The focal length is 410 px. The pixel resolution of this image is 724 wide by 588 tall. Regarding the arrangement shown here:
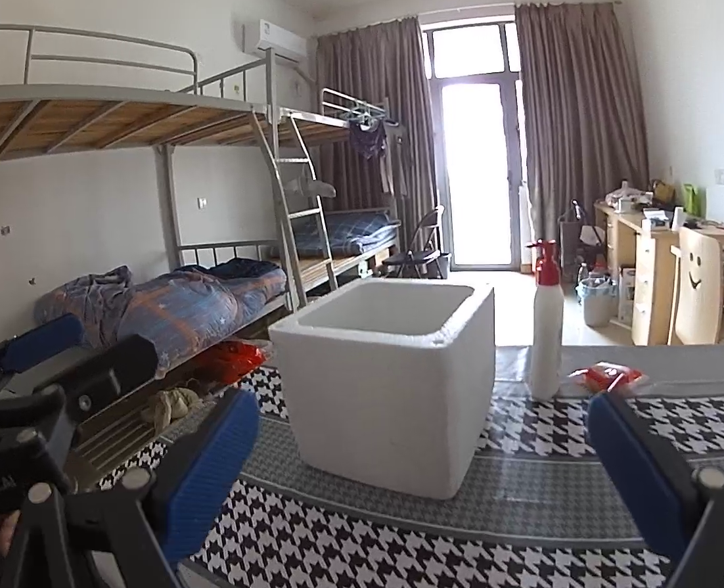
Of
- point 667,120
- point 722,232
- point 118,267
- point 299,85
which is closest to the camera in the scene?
point 722,232

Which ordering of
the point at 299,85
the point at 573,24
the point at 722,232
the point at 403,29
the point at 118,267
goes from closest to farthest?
the point at 722,232 → the point at 118,267 → the point at 573,24 → the point at 403,29 → the point at 299,85

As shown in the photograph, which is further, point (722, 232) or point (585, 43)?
point (585, 43)

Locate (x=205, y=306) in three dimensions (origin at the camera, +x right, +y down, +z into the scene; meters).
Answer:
(-0.614, 0.052, 1.491)

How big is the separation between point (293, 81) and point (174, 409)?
11.442 feet

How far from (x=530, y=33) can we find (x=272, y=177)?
116.87 inches

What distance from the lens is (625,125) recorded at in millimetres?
2907

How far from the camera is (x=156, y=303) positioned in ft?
4.515

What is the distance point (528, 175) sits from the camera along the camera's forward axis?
3467 millimetres

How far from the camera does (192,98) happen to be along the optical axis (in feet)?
4.988

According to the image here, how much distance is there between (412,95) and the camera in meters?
3.662

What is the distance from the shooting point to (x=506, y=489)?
32.9 centimetres

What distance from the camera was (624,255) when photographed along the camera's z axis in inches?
89.03

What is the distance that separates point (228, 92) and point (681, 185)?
358.3 centimetres

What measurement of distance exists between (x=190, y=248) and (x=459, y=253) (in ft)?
8.807

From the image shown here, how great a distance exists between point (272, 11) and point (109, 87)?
2.996m

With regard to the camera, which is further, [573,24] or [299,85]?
[299,85]

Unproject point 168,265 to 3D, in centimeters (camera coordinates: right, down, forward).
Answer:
(-137.3, -18.3, 260.6)

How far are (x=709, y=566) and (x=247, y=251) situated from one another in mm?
3135

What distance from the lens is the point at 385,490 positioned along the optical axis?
0.357 m

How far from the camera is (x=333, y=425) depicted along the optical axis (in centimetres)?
35.9

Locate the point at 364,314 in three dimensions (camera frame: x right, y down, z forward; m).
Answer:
(0.003, 0.024, 0.477)

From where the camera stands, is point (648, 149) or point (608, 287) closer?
point (608, 287)
